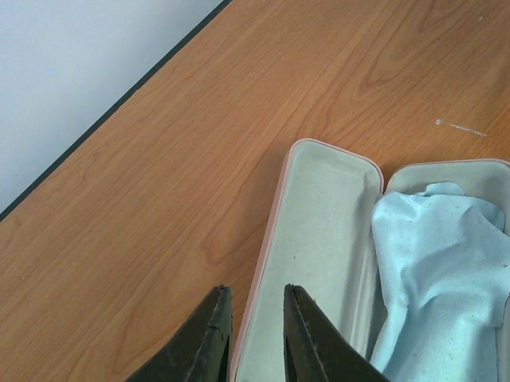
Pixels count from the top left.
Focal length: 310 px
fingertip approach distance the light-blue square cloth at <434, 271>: 68mm
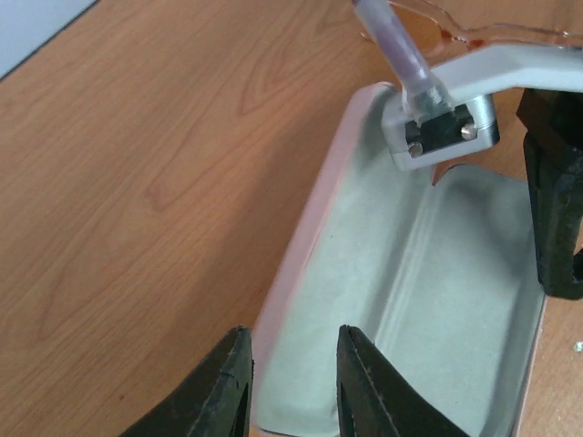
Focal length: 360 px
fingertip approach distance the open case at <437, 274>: 101mm
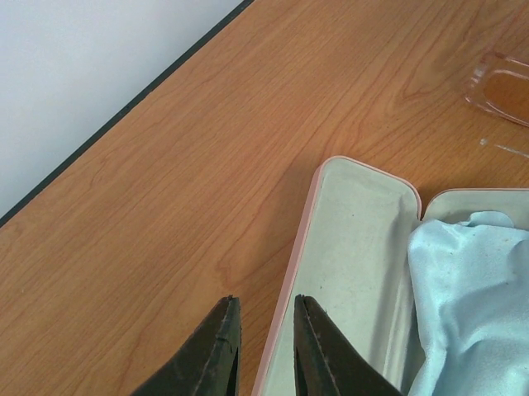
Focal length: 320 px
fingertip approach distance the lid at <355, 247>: 95mm
